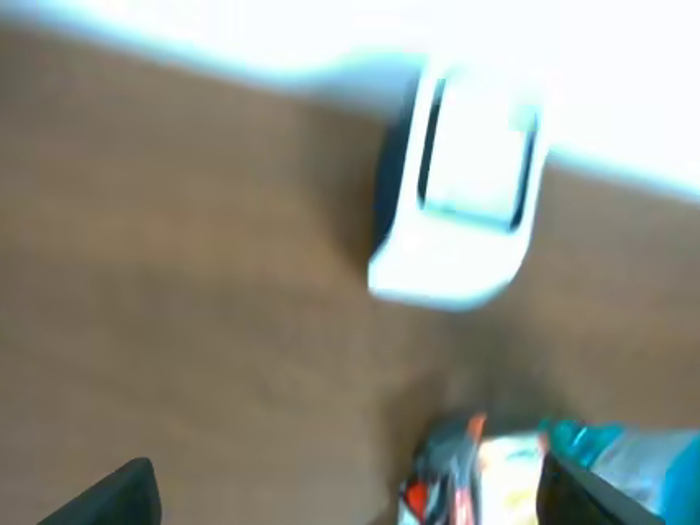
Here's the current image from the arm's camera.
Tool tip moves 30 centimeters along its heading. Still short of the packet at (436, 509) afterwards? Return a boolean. false
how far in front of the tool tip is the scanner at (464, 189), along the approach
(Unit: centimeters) Roughly 24.1 centimeters.
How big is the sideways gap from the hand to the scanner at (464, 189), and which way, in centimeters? Probably 6.6 centimeters to the right.
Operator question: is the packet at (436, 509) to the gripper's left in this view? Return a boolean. false
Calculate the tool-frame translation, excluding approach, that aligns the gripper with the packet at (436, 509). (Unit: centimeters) It's 4.8 centimeters to the right and 17.0 centimeters down.
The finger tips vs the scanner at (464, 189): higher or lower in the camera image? The finger tips are lower in the camera image.
